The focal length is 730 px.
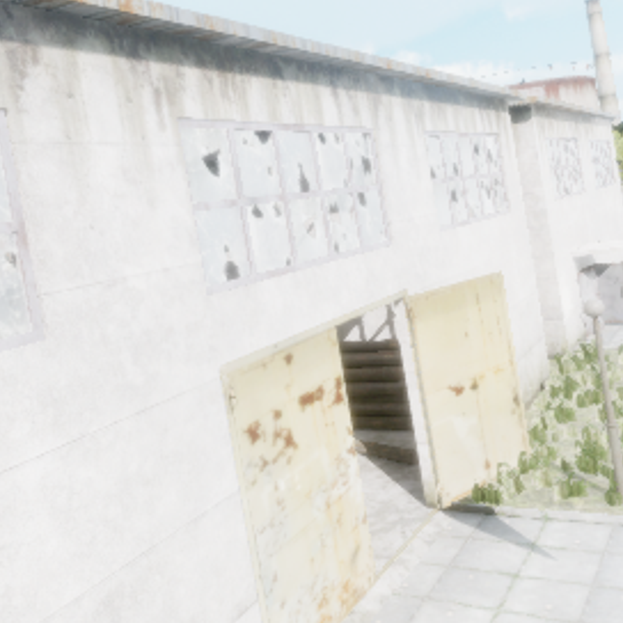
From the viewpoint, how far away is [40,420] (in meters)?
6.23

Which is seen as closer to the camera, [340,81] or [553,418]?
[340,81]

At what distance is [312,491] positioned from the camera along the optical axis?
10075 millimetres

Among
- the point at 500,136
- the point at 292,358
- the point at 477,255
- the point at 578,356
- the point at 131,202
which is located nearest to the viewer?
the point at 131,202

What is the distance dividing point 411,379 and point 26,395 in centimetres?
860

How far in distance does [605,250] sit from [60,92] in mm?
22377

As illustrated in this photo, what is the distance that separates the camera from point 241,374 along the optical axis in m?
8.86

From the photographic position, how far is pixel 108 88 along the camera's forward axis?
7240 mm

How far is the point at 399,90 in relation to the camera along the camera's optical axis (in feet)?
46.5

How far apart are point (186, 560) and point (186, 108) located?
502 centimetres

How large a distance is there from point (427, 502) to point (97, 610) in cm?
831

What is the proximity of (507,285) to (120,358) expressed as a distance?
13.8 metres

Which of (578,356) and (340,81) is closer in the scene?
(340,81)

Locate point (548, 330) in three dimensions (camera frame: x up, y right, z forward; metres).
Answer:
(-0.49, 7.23, 24.38)

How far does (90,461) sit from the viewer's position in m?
6.71

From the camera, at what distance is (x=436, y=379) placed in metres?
13.8

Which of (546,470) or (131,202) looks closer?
(131,202)

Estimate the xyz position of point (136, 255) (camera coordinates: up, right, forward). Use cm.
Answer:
(60, -185, 744)

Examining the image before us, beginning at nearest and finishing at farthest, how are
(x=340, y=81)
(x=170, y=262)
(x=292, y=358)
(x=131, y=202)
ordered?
(x=131, y=202), (x=170, y=262), (x=292, y=358), (x=340, y=81)

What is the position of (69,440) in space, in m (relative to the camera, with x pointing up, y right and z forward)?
(-1.16, -2.22, 6.51)

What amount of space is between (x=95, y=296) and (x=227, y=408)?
2371 mm

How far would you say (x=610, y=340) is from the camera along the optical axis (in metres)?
26.2

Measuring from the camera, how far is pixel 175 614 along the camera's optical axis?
24.9 ft
